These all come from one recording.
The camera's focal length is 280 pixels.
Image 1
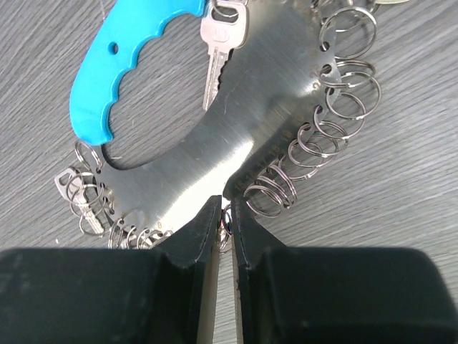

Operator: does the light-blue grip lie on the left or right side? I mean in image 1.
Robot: left
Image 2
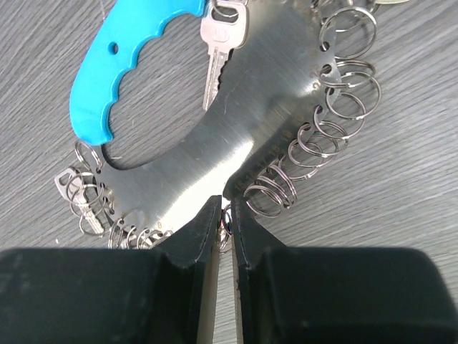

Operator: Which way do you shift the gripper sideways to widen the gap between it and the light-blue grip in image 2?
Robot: right
